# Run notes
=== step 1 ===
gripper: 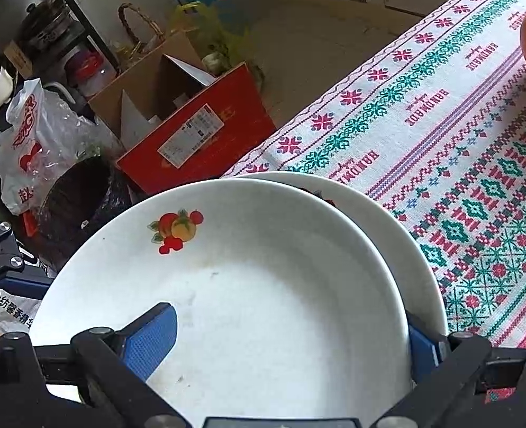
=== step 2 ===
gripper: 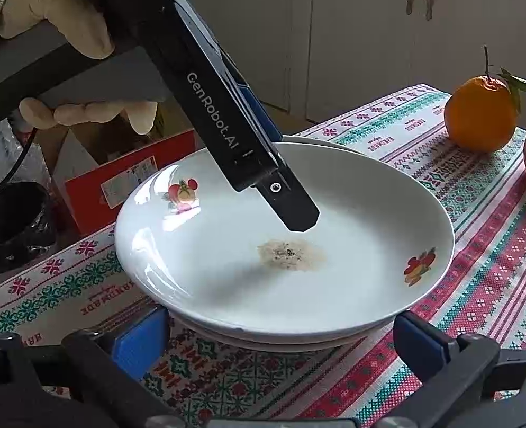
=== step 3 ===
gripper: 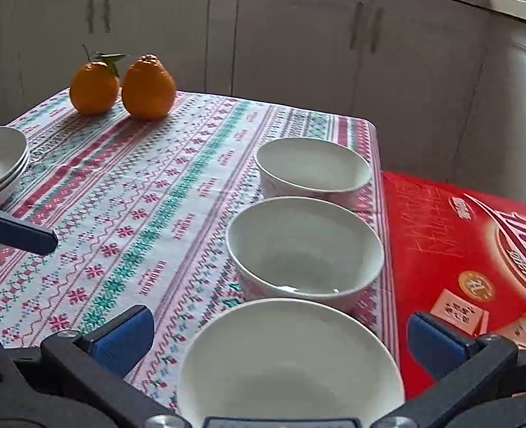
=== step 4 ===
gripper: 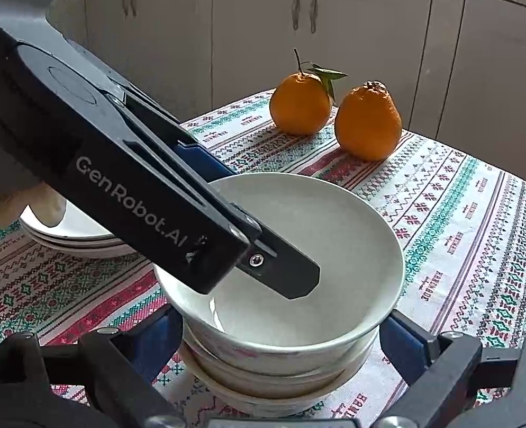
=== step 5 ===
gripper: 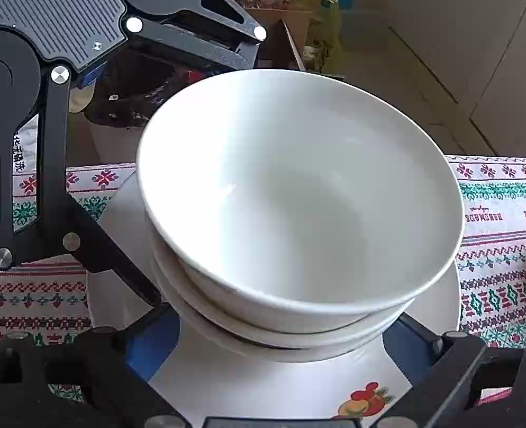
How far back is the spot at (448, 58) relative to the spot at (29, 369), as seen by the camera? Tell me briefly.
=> Something like 116.2 cm.
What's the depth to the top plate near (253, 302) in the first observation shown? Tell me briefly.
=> Roughly 16.6 cm from the viewpoint.
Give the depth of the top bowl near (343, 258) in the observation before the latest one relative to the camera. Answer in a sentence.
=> That's 18.2 cm.
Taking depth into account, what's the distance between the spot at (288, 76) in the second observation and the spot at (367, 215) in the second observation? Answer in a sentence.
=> I'd say 126.4 cm.
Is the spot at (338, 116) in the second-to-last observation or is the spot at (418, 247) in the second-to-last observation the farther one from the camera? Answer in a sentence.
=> The spot at (338, 116) in the second-to-last observation lies farther out.
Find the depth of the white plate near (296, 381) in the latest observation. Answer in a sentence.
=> I'd say 17.5 cm.
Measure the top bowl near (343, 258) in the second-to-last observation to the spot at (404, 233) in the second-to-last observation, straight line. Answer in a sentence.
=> It's about 19.9 cm.
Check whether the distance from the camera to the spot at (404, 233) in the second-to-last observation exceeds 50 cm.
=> no
